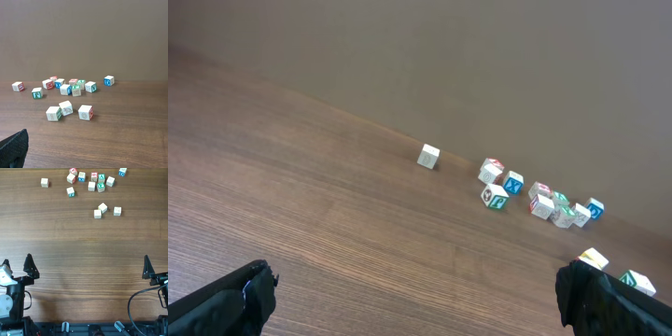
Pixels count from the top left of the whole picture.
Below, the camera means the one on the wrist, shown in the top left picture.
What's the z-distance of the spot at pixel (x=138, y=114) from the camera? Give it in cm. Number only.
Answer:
40.5
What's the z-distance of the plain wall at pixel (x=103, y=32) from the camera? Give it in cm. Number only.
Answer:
55.9
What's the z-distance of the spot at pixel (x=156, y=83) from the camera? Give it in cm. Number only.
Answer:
54.9
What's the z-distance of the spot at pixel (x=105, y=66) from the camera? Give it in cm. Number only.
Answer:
61.5
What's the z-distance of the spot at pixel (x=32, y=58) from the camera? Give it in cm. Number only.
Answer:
69.7
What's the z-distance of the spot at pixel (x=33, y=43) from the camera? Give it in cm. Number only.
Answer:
66.0
